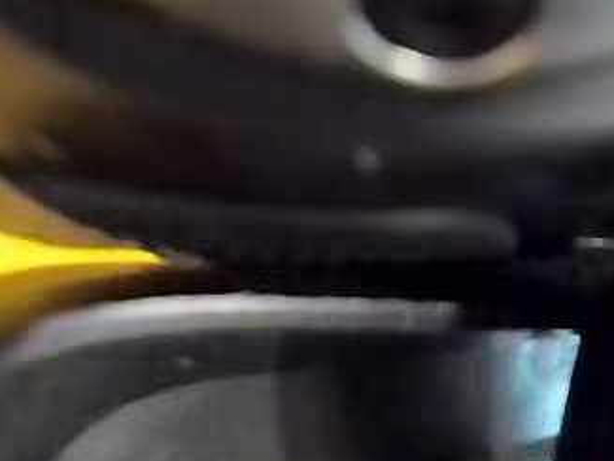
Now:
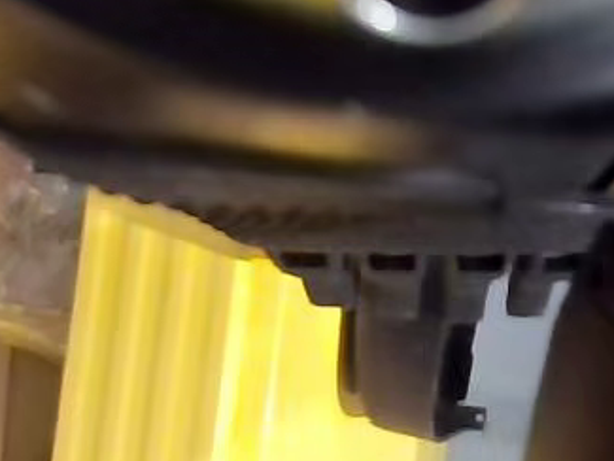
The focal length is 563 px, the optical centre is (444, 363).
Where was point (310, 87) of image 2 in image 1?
moved
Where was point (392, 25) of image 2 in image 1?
moved
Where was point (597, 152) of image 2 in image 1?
on the gripper
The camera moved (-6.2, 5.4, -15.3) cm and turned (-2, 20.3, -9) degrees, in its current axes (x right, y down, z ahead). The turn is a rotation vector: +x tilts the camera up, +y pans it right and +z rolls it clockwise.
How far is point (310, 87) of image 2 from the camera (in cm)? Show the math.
Match in image 1: it moved, so can't triangulate
Estimated depth ≈ 4.7 cm
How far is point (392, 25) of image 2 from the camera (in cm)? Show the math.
Match in image 1: it moved, so can't triangulate
Estimated depth ≈ 4.5 cm
